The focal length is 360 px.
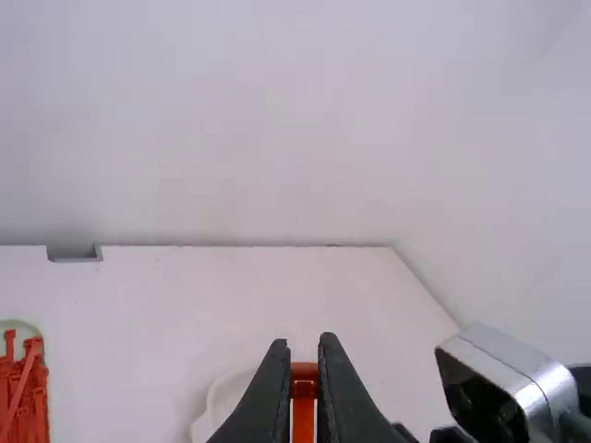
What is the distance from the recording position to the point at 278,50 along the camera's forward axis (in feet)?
1.603

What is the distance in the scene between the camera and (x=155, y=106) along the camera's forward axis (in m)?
0.454

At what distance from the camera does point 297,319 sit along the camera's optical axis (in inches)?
24.66

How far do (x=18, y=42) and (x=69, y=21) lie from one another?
51 millimetres

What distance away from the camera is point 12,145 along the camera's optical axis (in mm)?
402

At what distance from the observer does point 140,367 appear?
425 millimetres

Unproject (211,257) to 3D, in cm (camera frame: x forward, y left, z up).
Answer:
(63.3, 16.2, -5.6)

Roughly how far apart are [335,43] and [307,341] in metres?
0.467

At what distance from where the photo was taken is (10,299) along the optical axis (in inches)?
16.06

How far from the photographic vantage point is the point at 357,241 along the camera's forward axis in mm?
955

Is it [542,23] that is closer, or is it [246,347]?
[246,347]

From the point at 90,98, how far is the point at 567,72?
2.951 ft

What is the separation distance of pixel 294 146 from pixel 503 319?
64.1 centimetres

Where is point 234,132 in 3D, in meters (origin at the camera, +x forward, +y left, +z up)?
(0.541, 0.104, 0.139)

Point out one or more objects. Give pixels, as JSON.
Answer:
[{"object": "cable tie", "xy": [303, 406]}]

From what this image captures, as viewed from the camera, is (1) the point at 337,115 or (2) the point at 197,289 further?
(1) the point at 337,115

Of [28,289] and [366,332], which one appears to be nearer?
[28,289]

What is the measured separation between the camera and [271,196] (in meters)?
0.675
